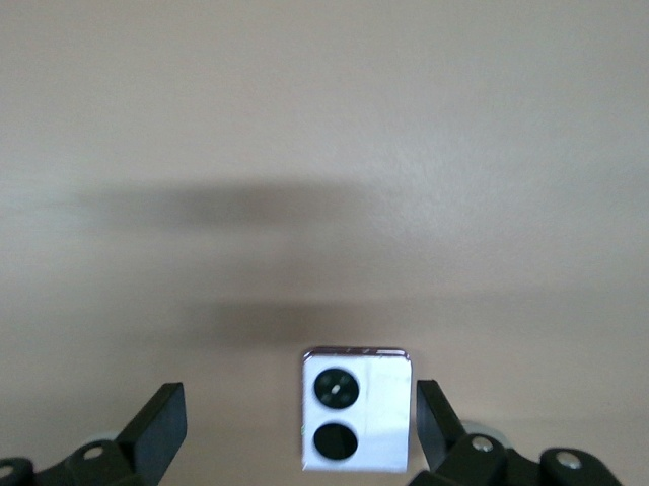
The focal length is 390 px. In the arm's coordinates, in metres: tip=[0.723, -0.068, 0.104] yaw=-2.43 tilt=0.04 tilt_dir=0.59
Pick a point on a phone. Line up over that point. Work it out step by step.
Phone: pixel (357, 389)
Going straight down, the gripper lands at: (316, 312)
Gap right in the picture ~ 0.029 m
Gap up in the picture ~ -0.051 m
Picture right, in the arm's axes = (cos(yaw), sin(yaw)) = (cos(-2.43), sin(-2.43)) = (-0.757, -0.653)
Picture up, in the arm's axes = (-sin(yaw), cos(yaw)) = (0.653, -0.757)
Move = gap right * picture right + gap up * picture up = 0.029 * (-0.757, -0.653) + (-0.051) * (0.653, -0.757) = (-0.055, 0.020) m
Target = tip + move = (0.723, -0.068) + (-0.055, 0.020) = (0.668, -0.048) m
Distance to move = sqrt((-0.055)**2 + 0.020**2) = 0.059 m
Lined up before moving (within 0.02 m)? 0.059 >= 0.02, so no
